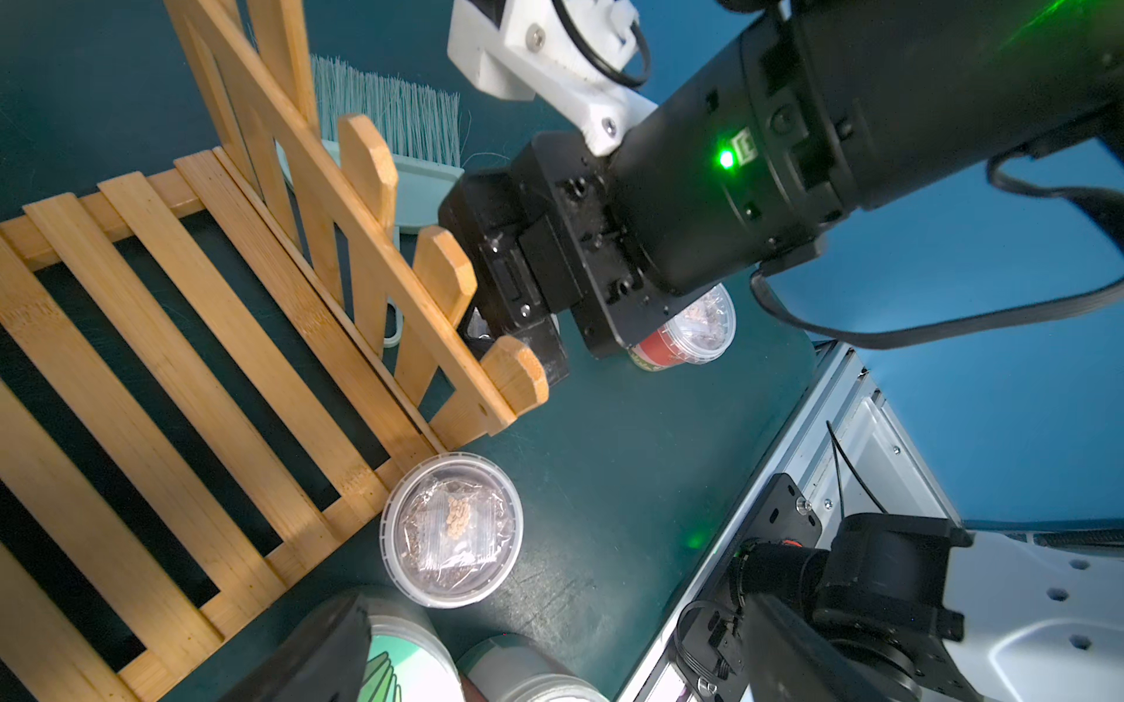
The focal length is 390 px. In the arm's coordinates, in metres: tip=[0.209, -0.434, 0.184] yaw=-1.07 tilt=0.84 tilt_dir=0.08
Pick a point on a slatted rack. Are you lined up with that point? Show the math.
Slatted rack: at (228, 181)
Going straight down, the gripper lands at: (458, 553)
Gap right in the picture ~ -0.134 m
Gap up in the picture ~ 0.185 m
Picture right, in the arm's axes = (cos(yaw), sin(yaw)) = (cos(-1.07), sin(-1.07)) = (0.480, -0.877)
Picture up, in the arm's axes = (-sin(yaw), cos(yaw)) = (0.877, 0.480)
Move = gap right * picture right + gap up * picture up = -0.134 * (0.480, -0.877) + 0.185 * (0.877, 0.480) = (0.098, 0.206) m
Goal = tip + move = (0.209, -0.434) + (0.098, 0.206) = (0.307, -0.228) m
Length of the move = sqrt(0.098**2 + 0.206**2) = 0.228 m
Lined up (within 0.02 m)? 0.228 >= 0.02, so no
